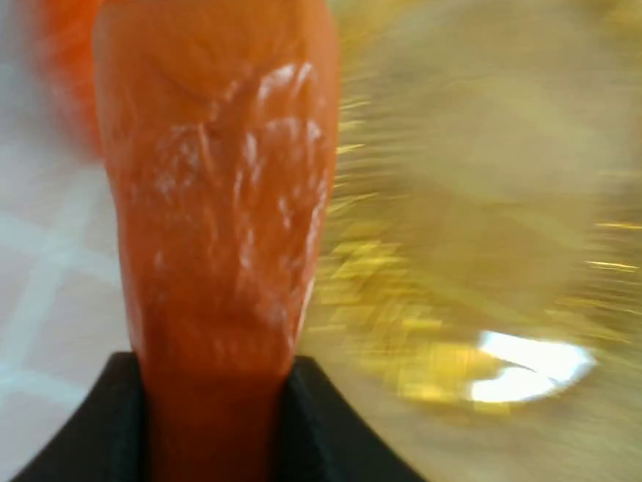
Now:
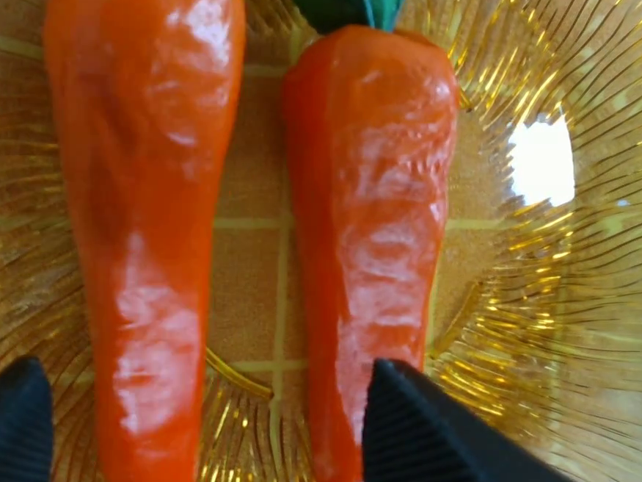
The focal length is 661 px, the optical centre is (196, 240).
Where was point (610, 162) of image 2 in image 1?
out of view
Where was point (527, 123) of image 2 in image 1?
out of view
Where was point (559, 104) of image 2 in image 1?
out of view
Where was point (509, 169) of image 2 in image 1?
out of view
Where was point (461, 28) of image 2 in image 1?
out of view
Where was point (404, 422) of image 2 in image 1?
on the gripper
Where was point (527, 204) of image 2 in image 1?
out of view
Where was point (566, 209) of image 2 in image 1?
out of view
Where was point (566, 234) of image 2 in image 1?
out of view
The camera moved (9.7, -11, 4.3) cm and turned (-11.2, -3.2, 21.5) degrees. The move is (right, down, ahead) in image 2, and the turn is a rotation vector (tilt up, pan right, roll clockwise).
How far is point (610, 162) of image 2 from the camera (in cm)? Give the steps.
Match in image 1: out of view, so can't triangulate
Estimated depth: about 20.6 cm
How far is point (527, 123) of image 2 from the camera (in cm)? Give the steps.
Match in image 1: out of view, so can't triangulate
Estimated depth: about 20.0 cm
